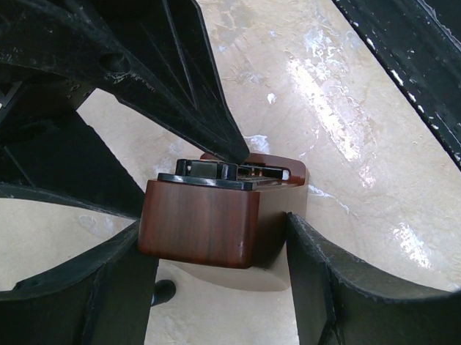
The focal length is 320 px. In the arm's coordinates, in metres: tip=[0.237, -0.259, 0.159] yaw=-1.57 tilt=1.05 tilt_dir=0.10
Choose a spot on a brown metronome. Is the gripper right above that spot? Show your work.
Brown metronome: at (216, 207)
Going straight down, the gripper lands at: (223, 223)
Gap right in the image ≈ 0.009 m, ignoring height (the point only appears left of the landing spot because of the viewpoint)
Gap up in the image ≈ 0.003 m
Image right, in the arm's axes = (cos(yaw), sin(yaw)) = (cos(-1.57), sin(-1.57)) = (0.001, -1.000)
Image up, in the arm's axes = (-sin(yaw), cos(yaw)) = (1.000, 0.001)
Move = gap right × image right + gap up × image up = 0.009 × (0.001, -1.000) + 0.003 × (1.000, 0.001) = (0.003, -0.009) m
Target = tip + move = (0.237, -0.259) + (0.003, -0.009) = (0.240, -0.268) m
Distance to move = √(0.003² + (-0.009)²) = 0.009 m
Lined up (within 0.02 m)? 0.009 < 0.02, so yes
